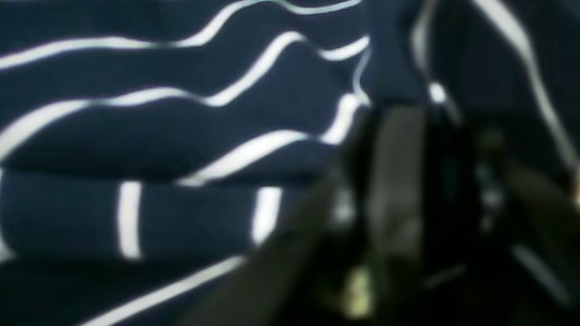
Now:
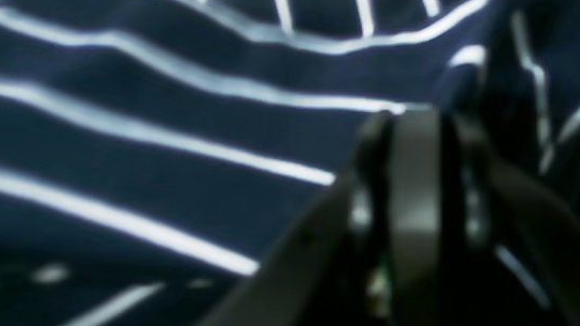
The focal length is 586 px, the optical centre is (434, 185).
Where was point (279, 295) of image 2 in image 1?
on the gripper
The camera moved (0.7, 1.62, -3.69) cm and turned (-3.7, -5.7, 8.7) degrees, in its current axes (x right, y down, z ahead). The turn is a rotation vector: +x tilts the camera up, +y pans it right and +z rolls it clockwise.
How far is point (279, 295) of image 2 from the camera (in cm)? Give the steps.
In image 1: it moves with the camera, so can't triangulate
Depth by eye ~ 7.3 cm
